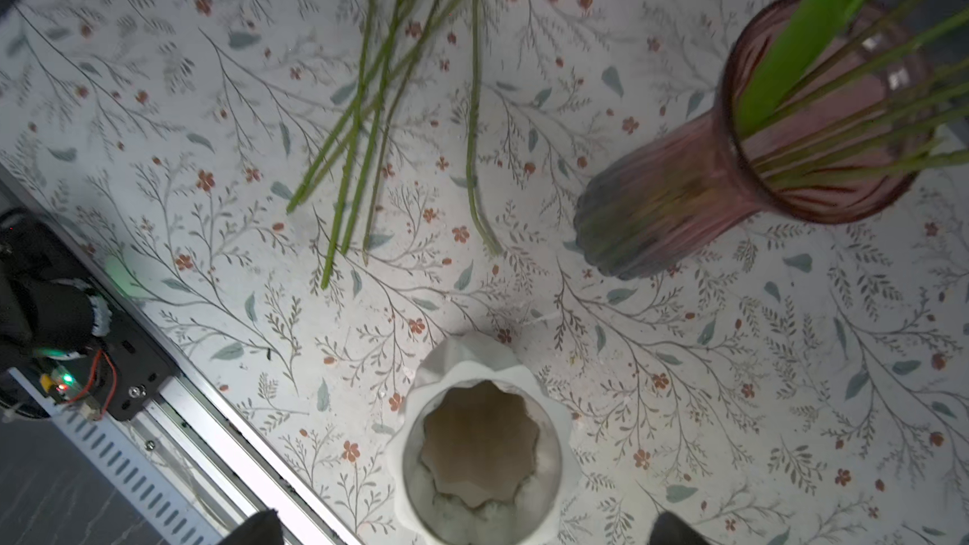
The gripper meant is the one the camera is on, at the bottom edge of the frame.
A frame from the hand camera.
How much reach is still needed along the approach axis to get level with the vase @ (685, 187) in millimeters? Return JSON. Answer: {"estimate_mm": 172}
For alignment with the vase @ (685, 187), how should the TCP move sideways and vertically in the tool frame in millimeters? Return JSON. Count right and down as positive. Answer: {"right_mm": 135, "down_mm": -51}
